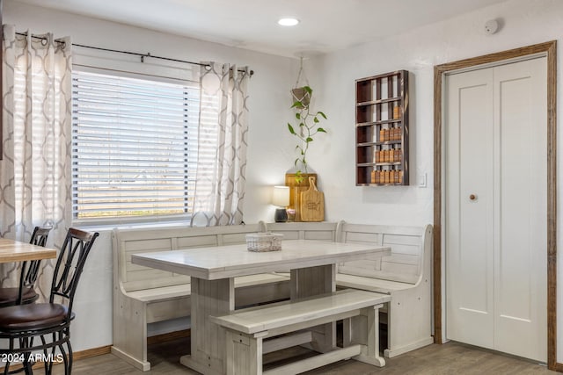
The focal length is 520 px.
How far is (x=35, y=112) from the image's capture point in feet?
11.9

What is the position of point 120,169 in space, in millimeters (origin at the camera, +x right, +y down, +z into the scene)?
(-1262, -138, 4117)

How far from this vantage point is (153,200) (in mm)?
4316

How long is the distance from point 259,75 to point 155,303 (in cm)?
241

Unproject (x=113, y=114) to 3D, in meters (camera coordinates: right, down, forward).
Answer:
(-1.31, -0.57, 4.07)

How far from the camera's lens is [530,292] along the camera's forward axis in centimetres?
364

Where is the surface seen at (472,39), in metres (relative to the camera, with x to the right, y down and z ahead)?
(1.43, -1.11, 3.92)

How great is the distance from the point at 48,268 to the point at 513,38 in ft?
11.9

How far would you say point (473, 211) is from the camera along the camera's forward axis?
3986mm

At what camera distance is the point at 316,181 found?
5.20 metres

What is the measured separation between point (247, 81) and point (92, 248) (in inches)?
78.6

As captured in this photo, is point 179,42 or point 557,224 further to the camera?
point 179,42

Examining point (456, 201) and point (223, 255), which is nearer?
point (223, 255)

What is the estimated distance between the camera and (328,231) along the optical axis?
4.86 meters

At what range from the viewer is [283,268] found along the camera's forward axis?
3133 millimetres

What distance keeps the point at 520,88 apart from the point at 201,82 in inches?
98.8

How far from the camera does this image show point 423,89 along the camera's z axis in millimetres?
4281

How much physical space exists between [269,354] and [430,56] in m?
2.67

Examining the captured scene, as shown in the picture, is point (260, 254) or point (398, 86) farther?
point (398, 86)

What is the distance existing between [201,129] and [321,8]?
1.44 metres

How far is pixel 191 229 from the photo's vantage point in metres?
4.30
